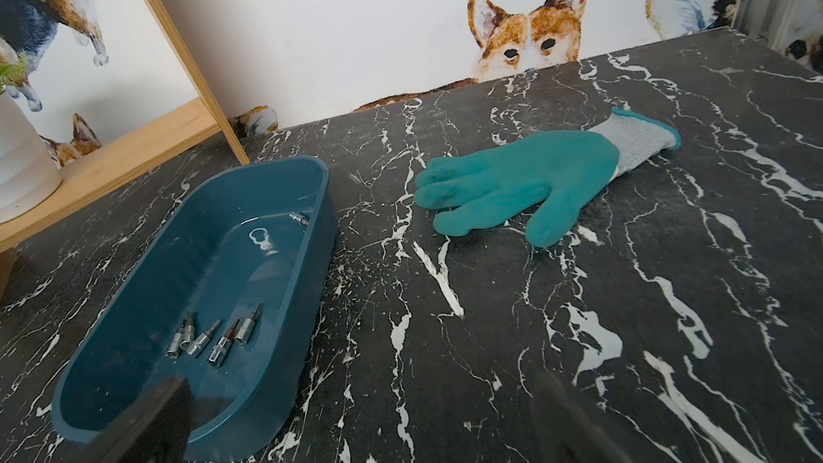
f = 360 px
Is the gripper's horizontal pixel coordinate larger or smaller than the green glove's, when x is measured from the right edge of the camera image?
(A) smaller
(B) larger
B
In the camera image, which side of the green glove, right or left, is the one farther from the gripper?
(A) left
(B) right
B
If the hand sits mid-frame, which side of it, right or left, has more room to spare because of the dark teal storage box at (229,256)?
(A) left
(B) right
B
